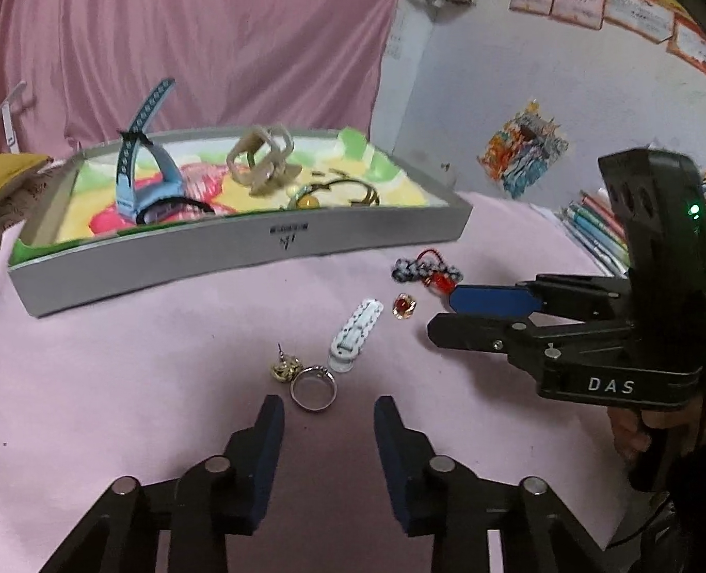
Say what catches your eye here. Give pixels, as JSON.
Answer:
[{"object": "white wall", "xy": [515, 69]}]

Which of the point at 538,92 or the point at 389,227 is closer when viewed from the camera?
the point at 389,227

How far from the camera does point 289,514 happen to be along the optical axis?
8.9 centimetres

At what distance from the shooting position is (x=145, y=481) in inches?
3.14

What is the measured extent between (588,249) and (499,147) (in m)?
0.729

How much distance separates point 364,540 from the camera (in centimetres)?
8.8

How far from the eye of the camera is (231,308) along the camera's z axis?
15.5 centimetres

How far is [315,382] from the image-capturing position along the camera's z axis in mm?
136

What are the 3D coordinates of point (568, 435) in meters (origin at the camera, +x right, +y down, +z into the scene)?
(0.138, 0.087, 0.148)

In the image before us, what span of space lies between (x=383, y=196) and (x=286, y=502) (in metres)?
0.285

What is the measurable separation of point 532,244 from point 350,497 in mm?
382

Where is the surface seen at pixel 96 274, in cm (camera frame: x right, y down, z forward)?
(-12.9, -1.1, 12.2)

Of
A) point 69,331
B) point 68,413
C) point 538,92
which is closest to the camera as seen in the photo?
point 68,413

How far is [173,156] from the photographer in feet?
0.996

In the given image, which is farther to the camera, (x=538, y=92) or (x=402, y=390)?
(x=538, y=92)

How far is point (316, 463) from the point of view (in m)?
0.108

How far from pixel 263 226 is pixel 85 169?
0.862 ft

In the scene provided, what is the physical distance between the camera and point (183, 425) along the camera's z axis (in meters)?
0.103
